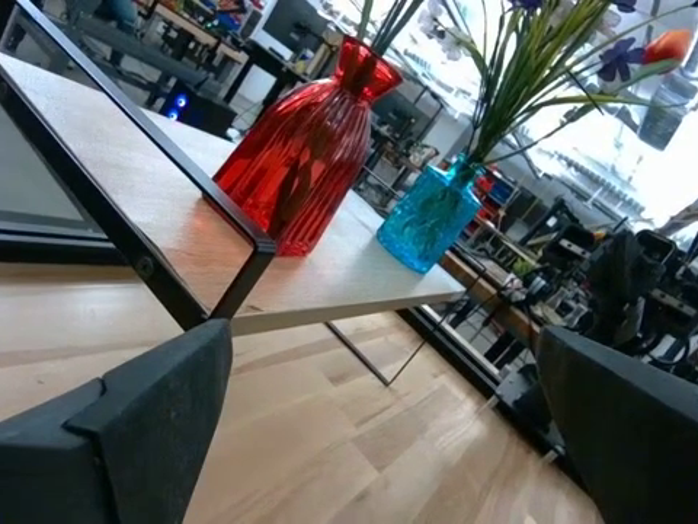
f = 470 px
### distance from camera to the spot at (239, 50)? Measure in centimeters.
around 341.4 centimeters

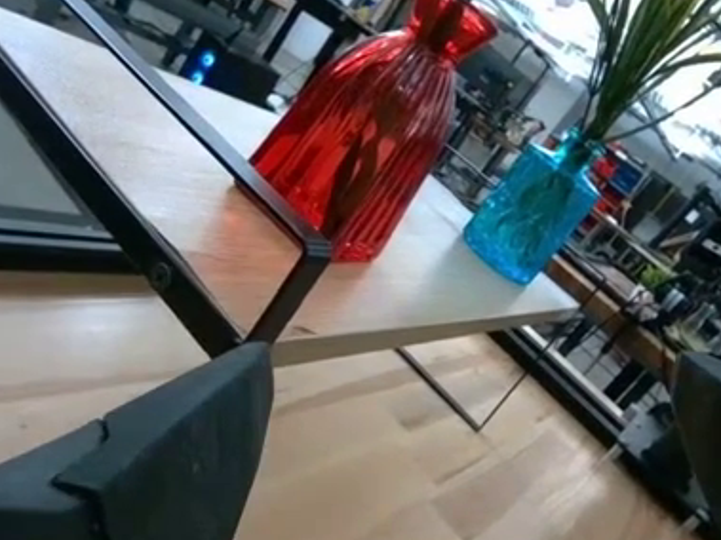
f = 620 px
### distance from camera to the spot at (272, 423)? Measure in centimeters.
around 39.4 centimeters

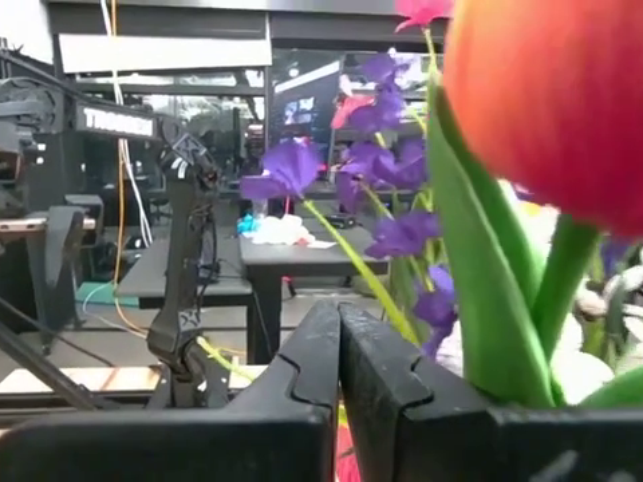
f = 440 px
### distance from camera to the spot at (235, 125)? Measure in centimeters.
around 361.6 centimeters

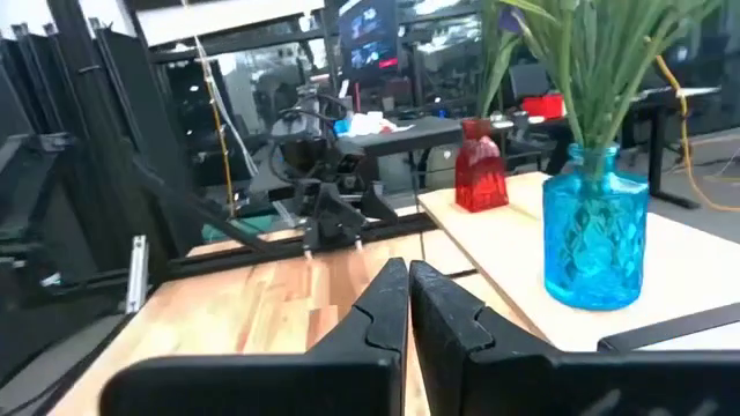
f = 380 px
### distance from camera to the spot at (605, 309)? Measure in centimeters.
around 24.6 centimeters

